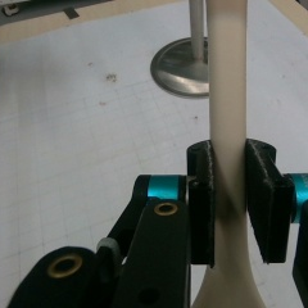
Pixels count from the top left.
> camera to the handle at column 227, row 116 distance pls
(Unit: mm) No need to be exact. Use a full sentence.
Relative to the camera, the handle at column 227, row 116 sits at a depth of 94 mm.
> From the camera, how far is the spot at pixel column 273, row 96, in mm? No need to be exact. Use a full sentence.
The camera depth at the spot at pixel column 273, row 96 is 377 mm.
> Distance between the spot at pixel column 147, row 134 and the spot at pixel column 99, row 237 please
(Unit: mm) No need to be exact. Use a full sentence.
Going straight from the spot at pixel column 147, row 134 to the spot at pixel column 99, row 237 covers 140 mm.
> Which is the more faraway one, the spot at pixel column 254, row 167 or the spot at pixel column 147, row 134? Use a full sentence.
Of the spot at pixel column 254, row 167 and the spot at pixel column 147, row 134, the one sitting further away is the spot at pixel column 147, row 134.
